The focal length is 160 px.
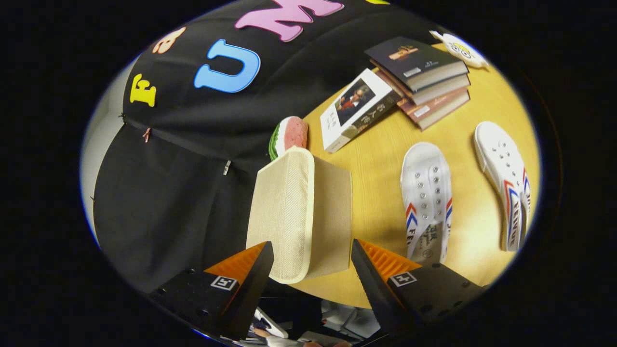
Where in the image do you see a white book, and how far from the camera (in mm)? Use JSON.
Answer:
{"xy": [356, 108], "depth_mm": 355}

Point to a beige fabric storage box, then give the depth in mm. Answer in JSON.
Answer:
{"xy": [301, 212], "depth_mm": 240}

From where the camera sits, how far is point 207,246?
0.735 meters

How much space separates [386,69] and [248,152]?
1.002m

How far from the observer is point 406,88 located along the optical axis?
8.61 inches

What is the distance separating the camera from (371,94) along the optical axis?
1.016 ft

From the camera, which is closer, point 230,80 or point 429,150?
point 429,150

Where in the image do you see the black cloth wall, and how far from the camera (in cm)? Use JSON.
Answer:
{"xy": [182, 193], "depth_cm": 75.7}

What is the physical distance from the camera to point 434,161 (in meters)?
0.220

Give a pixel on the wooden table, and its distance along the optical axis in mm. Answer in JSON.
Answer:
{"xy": [376, 164], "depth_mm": 346}

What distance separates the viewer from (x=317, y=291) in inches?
14.28

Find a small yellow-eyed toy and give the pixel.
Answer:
(460,47)

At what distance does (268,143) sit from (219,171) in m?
0.428

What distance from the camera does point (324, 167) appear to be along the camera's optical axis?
0.302 m

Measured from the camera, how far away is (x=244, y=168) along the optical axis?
1.109 meters

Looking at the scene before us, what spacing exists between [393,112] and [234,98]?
74.3 cm

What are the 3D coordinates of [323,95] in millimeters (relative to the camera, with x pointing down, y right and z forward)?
(-472, 52, 666)

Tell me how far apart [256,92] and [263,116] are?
17.6 centimetres

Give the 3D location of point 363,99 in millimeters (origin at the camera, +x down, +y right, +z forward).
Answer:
(-231, 128, 334)

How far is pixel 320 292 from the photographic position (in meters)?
0.351

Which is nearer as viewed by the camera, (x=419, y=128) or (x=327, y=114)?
(x=419, y=128)

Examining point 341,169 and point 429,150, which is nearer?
point 429,150

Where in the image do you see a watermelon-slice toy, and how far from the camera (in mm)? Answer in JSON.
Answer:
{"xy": [288, 135], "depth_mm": 532}
